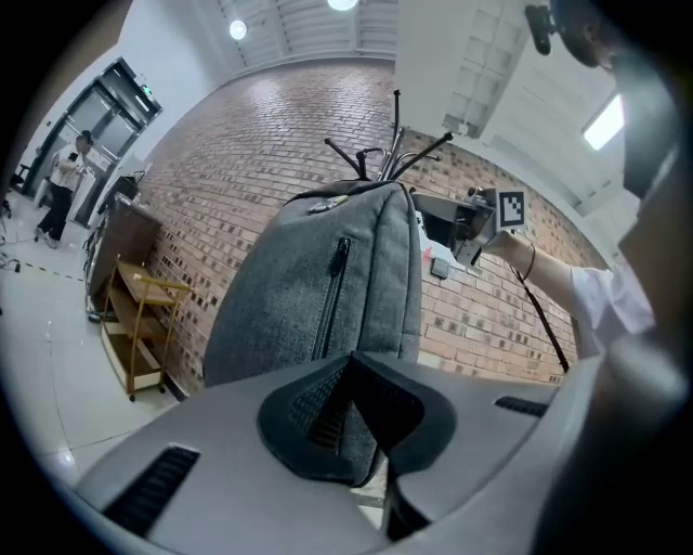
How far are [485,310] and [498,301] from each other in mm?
105

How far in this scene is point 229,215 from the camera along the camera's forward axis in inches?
34.76

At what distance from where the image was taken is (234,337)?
0.154 m

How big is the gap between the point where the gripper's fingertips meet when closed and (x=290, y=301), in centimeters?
8.3

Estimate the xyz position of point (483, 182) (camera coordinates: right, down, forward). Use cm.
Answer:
(91.4, -61.7, 82.4)

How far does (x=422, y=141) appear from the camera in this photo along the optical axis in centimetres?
92.7

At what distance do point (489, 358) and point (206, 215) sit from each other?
1920 mm

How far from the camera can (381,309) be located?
15.4 cm

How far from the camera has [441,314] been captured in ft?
2.204

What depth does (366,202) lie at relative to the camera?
0.197 metres

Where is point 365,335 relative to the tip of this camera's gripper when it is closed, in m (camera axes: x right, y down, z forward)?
(0.009, 0.004, 0.037)

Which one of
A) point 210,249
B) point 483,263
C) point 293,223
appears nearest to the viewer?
point 293,223

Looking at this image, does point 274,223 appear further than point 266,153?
No

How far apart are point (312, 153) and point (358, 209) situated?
1089 millimetres

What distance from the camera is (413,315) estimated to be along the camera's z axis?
16.0 centimetres

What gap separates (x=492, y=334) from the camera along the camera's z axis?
629 mm

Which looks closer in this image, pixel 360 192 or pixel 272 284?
pixel 272 284

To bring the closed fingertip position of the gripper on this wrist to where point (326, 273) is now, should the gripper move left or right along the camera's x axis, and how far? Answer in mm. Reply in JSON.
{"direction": "left", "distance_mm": 30}

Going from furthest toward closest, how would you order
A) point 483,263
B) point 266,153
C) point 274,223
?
point 266,153 > point 483,263 > point 274,223

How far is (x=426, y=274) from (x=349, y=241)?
654 millimetres

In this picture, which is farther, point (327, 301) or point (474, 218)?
point (474, 218)

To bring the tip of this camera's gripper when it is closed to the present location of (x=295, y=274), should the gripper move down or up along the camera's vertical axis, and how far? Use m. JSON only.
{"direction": "up", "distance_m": 0.053}

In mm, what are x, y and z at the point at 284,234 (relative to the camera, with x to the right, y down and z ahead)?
(-80, -50, 196)

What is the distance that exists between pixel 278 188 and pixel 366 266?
99.9 cm

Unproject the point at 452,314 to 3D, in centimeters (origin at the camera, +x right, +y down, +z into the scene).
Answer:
(48.2, 18.8, 66.7)

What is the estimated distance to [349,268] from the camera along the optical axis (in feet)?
0.553

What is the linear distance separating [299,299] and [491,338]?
939mm
